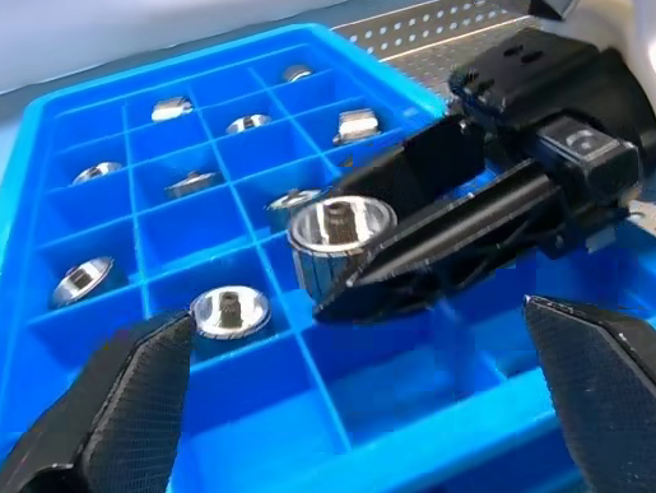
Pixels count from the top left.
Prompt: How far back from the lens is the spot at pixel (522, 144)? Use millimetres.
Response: about 147 mm

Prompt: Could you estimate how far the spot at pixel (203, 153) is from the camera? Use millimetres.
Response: about 277 mm

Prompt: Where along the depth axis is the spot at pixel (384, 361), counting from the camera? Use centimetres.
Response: about 20.1 cm

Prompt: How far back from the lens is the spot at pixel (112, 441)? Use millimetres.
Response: about 64 mm

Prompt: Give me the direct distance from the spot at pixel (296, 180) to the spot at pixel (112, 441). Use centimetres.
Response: about 20.1 cm

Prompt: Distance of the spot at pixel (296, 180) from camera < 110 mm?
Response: nope

